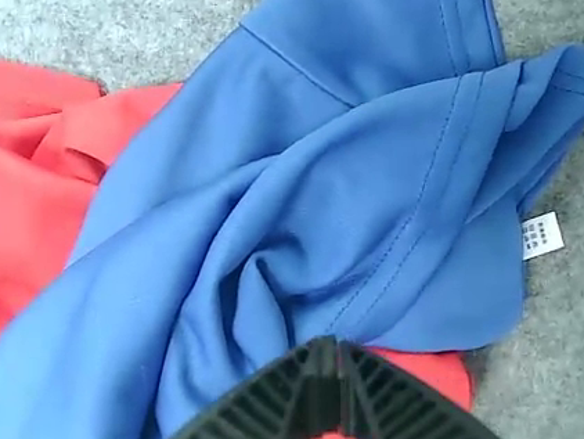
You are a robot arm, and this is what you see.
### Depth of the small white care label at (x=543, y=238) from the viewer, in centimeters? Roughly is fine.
Looks like 23cm.

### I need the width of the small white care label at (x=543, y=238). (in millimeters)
Close to 14mm.

